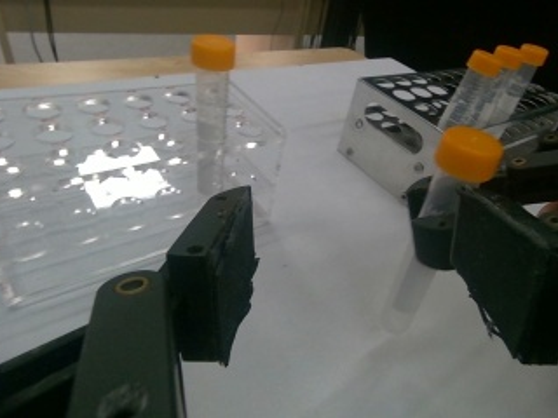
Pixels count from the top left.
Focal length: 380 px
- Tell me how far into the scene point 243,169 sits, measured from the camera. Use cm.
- 23.0 cm
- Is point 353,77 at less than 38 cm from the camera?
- no
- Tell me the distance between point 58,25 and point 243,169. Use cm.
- 142.0 cm
